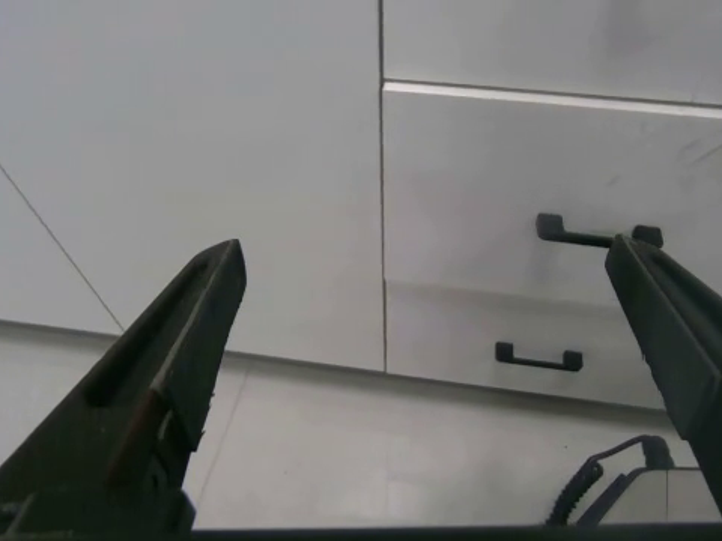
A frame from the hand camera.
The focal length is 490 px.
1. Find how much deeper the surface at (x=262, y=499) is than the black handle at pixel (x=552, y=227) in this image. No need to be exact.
around 28 centimetres
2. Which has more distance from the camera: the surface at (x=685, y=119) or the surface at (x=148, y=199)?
the surface at (x=148, y=199)
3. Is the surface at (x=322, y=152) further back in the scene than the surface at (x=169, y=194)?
no
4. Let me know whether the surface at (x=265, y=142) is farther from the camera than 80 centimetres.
no
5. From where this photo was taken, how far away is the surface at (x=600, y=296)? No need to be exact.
around 48 centimetres
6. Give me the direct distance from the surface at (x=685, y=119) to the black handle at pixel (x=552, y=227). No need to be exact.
around 12 centimetres
